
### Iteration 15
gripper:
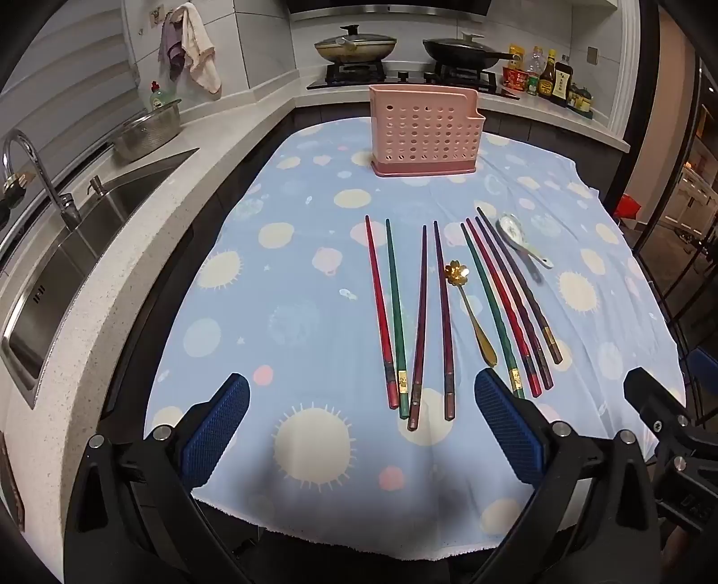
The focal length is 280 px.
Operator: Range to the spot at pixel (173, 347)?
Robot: 0.248 m
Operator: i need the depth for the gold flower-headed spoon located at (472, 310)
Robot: 0.256 m
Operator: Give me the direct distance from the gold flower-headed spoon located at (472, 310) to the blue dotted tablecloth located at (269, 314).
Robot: 0.201 m

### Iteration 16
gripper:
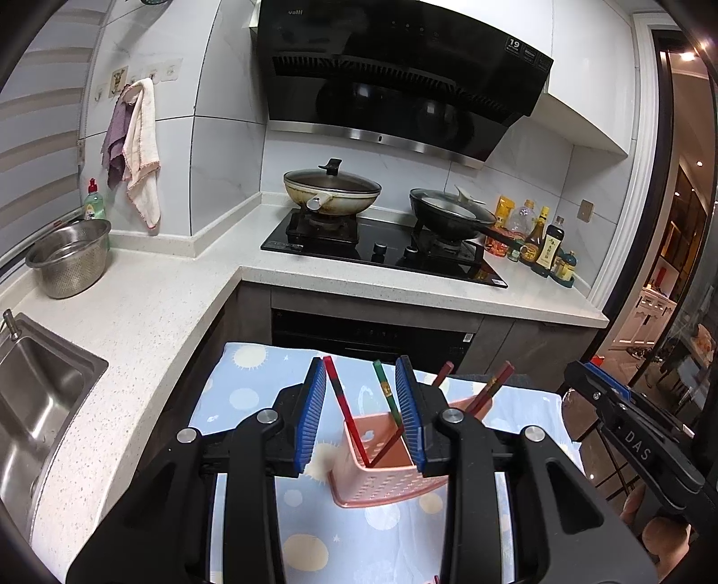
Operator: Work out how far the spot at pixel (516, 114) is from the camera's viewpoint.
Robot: 0.703 m
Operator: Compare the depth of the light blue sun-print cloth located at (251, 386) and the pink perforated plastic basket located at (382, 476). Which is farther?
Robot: the light blue sun-print cloth
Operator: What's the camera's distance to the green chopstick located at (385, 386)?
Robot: 0.240 m

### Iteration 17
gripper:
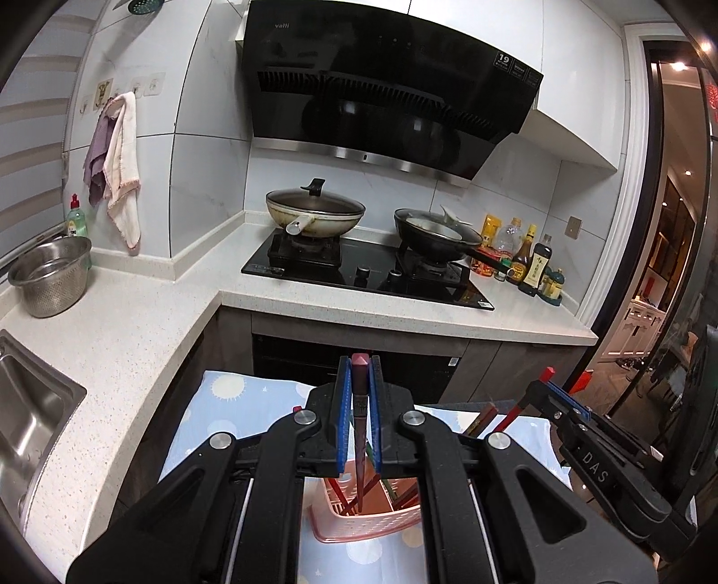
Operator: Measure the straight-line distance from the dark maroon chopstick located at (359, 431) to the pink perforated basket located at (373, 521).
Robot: 0.180 m
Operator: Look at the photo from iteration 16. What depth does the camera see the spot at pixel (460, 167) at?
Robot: 1.063 m
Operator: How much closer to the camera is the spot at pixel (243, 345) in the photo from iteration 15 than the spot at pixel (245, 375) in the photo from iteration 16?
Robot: 0.177 m

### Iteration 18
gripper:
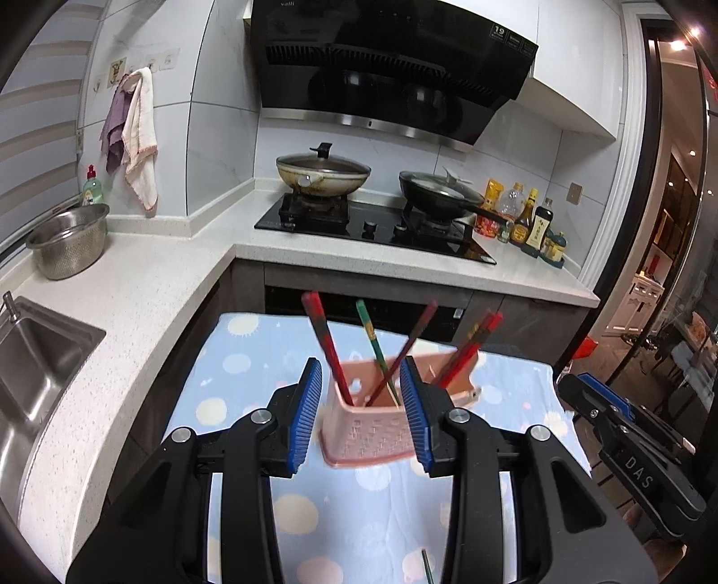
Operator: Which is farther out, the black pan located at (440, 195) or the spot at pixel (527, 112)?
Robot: the spot at pixel (527, 112)

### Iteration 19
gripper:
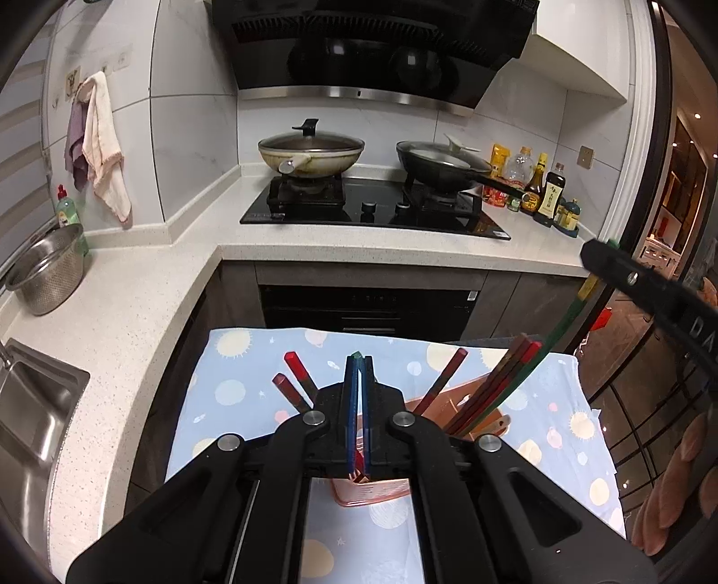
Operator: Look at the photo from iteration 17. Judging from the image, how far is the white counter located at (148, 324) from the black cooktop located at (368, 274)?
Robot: 0.578 m
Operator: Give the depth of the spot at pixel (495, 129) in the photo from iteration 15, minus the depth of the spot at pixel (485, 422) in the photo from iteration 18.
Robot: 0.657 m

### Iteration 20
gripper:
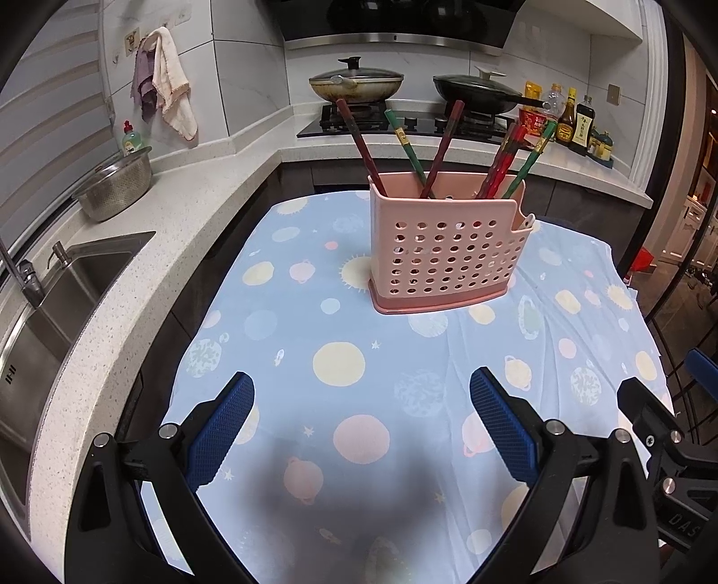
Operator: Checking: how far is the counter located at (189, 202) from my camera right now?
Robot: 0.444 m
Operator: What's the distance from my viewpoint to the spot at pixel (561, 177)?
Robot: 0.592 m
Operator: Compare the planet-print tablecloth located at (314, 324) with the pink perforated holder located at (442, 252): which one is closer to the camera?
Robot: the pink perforated holder
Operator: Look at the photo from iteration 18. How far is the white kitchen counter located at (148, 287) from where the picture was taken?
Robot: 0.423 m
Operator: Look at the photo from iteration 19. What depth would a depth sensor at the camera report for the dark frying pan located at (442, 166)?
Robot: 0.697 m
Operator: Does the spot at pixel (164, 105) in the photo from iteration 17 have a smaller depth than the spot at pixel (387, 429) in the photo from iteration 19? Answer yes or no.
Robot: no
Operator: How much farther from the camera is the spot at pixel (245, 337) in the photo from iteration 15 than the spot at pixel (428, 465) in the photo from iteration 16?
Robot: 0.187 m
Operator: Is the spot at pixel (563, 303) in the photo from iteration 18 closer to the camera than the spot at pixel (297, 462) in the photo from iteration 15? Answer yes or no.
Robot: no
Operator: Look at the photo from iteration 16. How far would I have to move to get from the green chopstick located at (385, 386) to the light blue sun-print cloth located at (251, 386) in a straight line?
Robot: 0.270 m
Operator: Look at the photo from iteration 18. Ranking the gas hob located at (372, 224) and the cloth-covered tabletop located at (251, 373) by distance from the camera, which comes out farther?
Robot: the gas hob
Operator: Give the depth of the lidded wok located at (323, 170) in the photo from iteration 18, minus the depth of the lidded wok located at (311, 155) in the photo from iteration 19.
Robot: 0.113 m
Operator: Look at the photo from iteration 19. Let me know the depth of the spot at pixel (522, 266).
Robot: 0.659 m
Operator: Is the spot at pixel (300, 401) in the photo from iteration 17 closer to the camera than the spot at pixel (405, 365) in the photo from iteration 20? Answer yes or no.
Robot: no
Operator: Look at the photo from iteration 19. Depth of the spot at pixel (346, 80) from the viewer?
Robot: 0.753 m
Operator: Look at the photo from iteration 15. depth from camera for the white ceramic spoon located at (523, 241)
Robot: 0.308 m
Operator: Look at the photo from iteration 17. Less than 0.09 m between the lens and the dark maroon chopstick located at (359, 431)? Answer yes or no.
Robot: no
